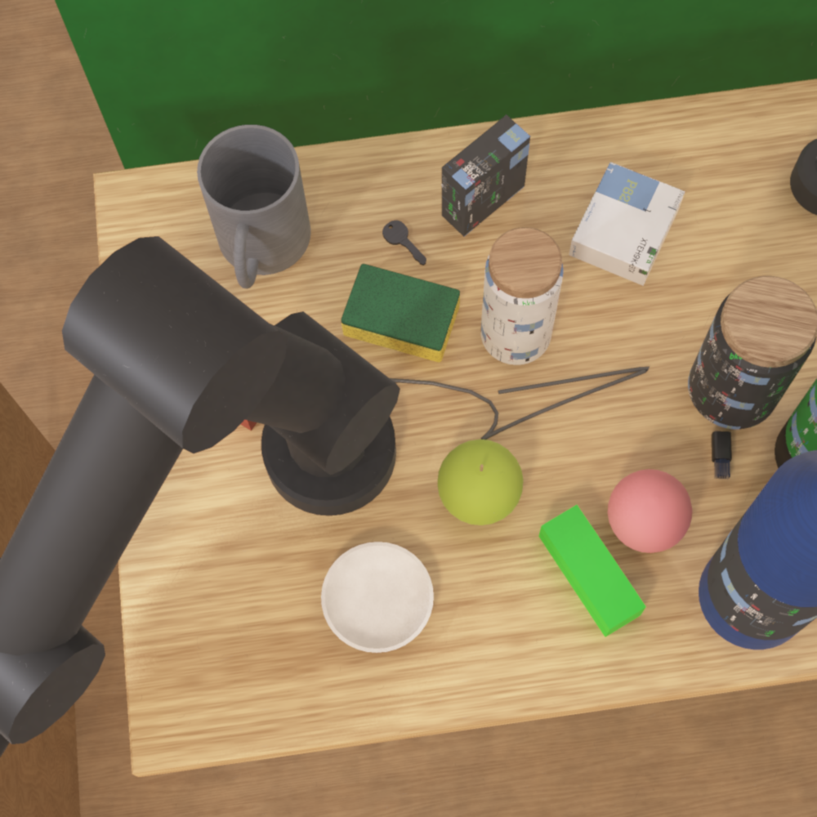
- Pick the nearer of the mug at [250, 184] and the jar at [752, 351].
(1) the mug
(2) the jar
- (2) the jar
- I want to know how far the ball at [649, 511] is from the camera.
(1) 213.7 cm
(2) 52.2 cm
(3) 105.6 cm
(4) 25.8 cm
- (3) 105.6 cm
- For this image, determine the depth of the block at [591, 570].
(1) 107.4 cm
(2) 187.5 cm
- (1) 107.4 cm
